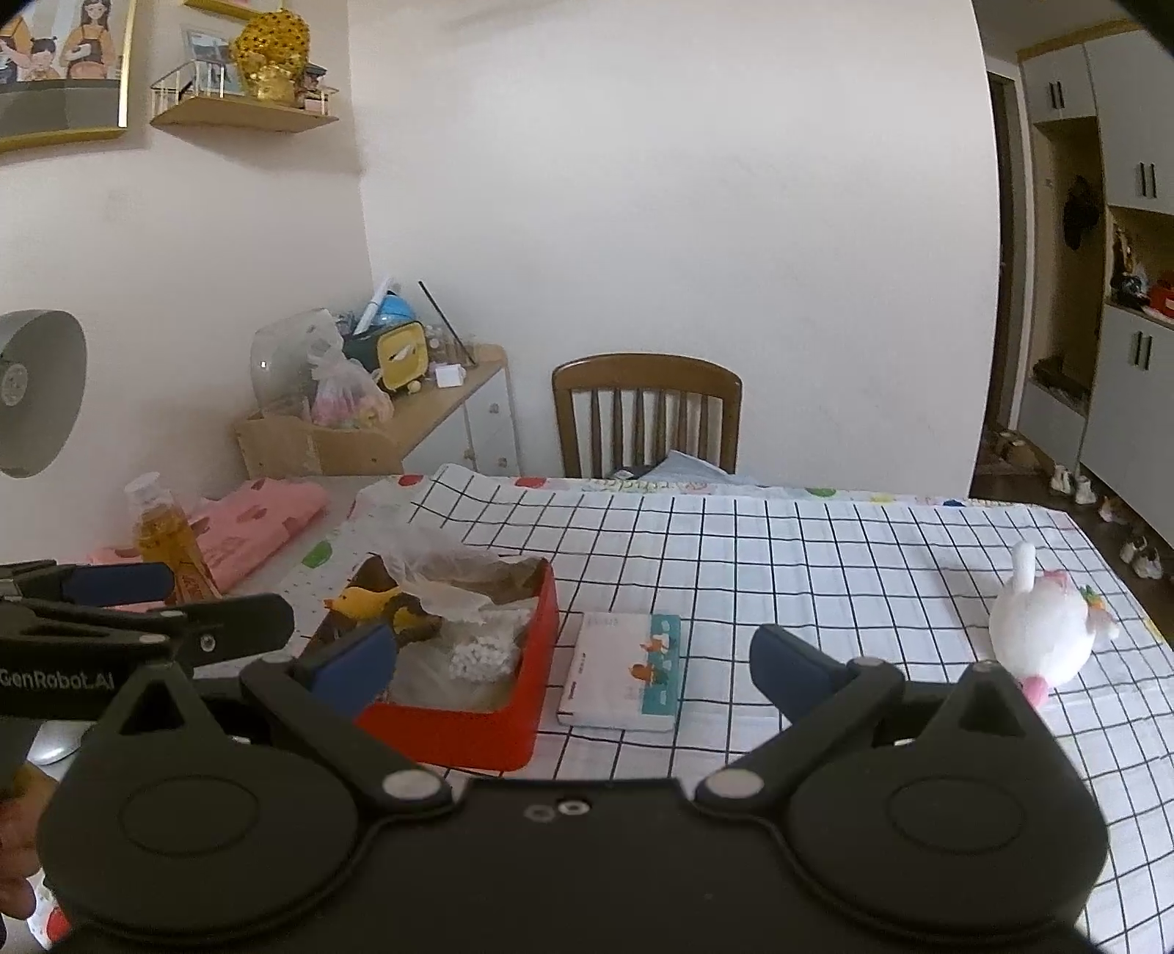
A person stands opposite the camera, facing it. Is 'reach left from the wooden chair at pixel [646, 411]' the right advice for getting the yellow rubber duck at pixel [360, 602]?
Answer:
no
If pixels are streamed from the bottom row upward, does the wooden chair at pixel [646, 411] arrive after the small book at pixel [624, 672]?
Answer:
yes
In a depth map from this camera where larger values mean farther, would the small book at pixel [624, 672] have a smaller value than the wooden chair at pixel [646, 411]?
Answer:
yes
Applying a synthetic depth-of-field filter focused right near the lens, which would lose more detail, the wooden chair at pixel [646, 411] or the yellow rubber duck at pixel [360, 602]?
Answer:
the wooden chair
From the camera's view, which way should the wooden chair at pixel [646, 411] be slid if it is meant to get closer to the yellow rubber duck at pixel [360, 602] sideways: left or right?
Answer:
left
